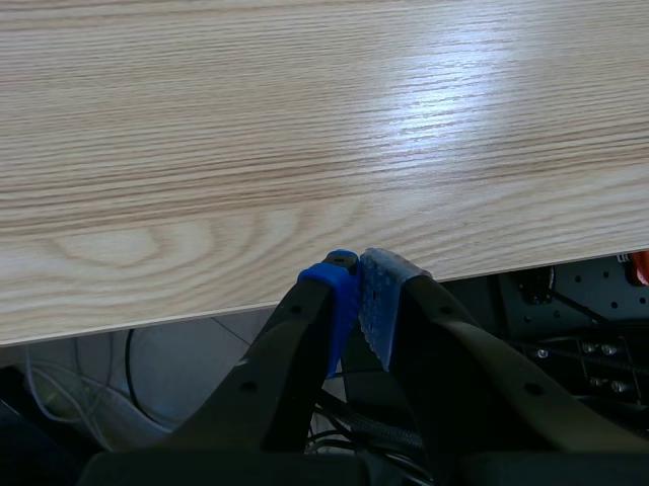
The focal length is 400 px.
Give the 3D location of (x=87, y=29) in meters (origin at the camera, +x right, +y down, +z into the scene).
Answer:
(-0.095, -0.088, 0.157)

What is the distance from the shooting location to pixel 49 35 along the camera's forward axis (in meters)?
0.155

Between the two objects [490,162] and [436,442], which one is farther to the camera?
[490,162]

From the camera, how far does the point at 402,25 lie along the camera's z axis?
16.8cm

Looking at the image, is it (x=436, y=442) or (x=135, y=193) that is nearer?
(x=436, y=442)

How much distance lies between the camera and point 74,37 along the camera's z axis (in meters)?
0.156

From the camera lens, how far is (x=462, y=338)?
0.077 m

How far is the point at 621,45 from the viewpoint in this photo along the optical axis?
0.575ft

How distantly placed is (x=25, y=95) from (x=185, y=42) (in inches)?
2.50

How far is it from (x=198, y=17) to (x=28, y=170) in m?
0.089

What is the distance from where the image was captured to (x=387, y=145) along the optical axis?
0.158 meters

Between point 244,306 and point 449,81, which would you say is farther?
point 449,81

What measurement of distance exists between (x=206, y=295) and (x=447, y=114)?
0.390ft

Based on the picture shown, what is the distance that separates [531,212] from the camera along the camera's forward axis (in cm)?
15.8

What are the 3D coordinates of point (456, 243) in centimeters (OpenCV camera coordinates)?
(5.0, -0.3, 15.4)

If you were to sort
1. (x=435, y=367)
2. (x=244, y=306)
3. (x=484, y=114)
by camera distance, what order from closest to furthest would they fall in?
(x=435, y=367), (x=244, y=306), (x=484, y=114)

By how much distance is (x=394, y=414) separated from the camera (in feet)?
1.192

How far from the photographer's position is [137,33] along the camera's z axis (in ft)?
0.519

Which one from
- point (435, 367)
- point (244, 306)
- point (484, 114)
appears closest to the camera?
point (435, 367)

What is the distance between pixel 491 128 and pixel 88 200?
160mm

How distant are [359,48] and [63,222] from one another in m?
0.134

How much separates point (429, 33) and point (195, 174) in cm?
11.4

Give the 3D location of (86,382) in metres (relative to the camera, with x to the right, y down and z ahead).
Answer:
(-0.503, 0.275, 0.824)
